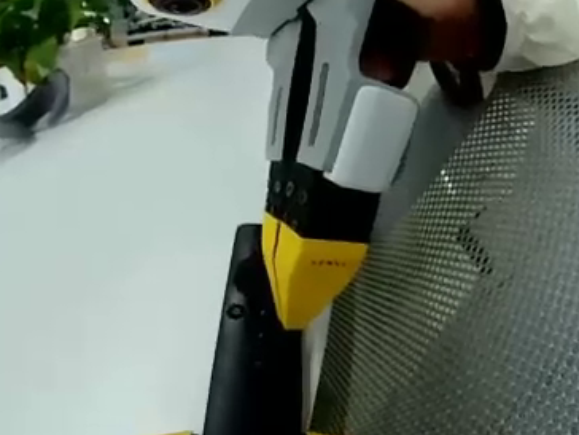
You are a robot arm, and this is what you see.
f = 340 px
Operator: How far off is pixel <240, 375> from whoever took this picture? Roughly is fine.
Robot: 4 in
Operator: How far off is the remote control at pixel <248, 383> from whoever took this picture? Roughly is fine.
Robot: 4 in
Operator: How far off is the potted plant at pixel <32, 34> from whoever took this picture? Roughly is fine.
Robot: 14 in
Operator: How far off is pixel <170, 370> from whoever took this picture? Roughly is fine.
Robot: 5 in
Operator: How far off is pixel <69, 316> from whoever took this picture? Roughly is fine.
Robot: 6 in
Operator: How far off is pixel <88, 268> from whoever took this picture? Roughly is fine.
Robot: 7 in
